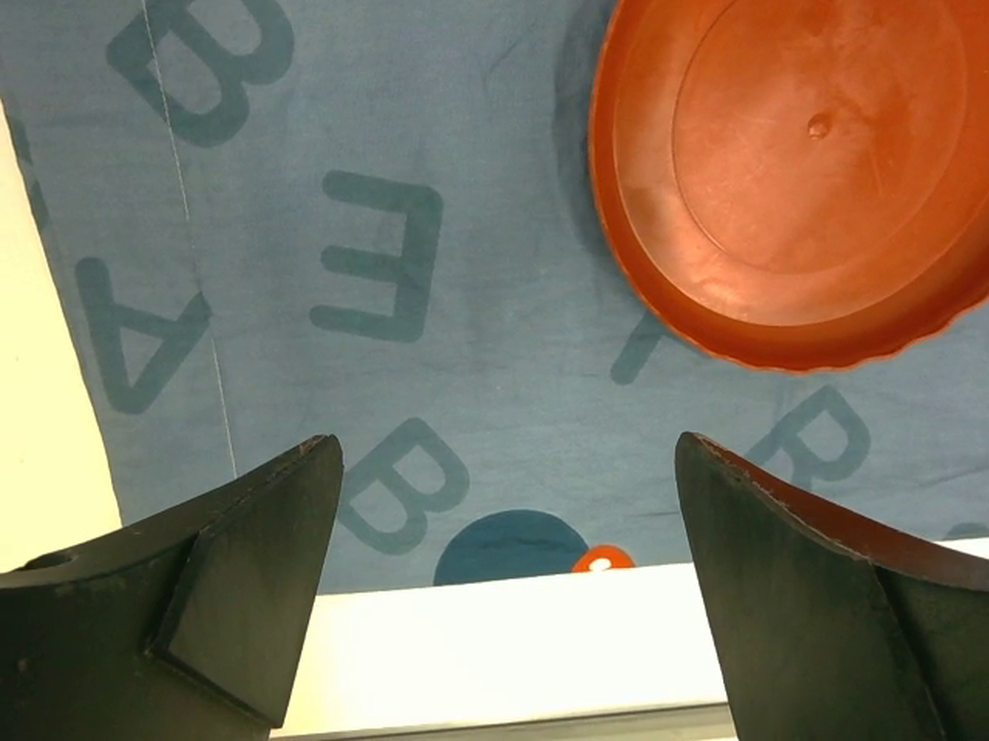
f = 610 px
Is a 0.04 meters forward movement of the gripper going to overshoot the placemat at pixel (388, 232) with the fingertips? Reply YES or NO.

NO

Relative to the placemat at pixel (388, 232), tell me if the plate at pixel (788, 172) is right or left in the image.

right

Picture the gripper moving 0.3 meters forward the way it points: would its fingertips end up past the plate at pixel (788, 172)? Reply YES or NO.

YES

